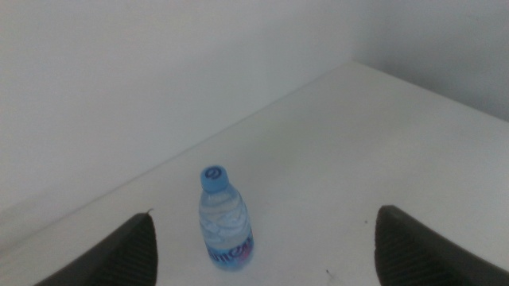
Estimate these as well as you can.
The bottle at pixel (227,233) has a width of 6.0 cm.
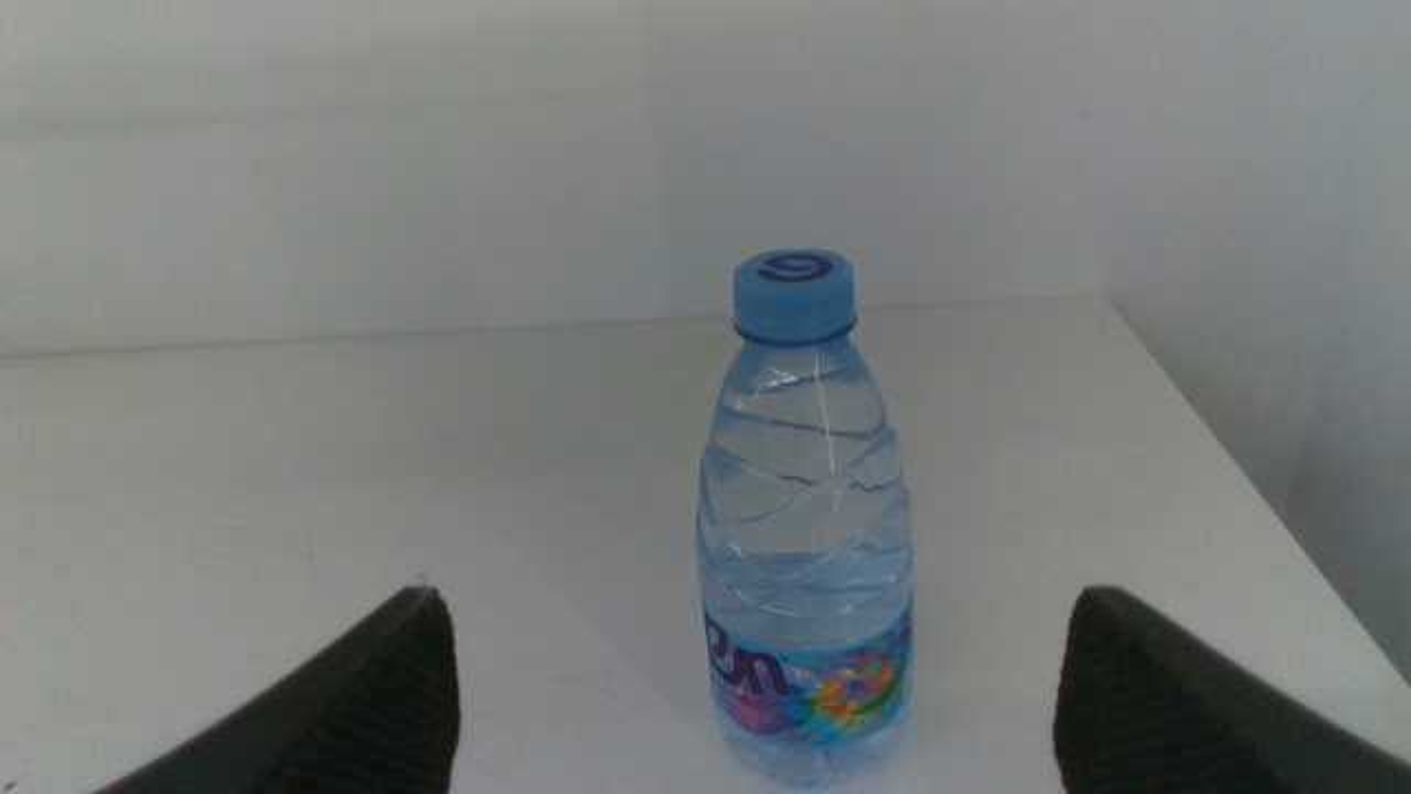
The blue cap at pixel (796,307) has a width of 3.0 cm.
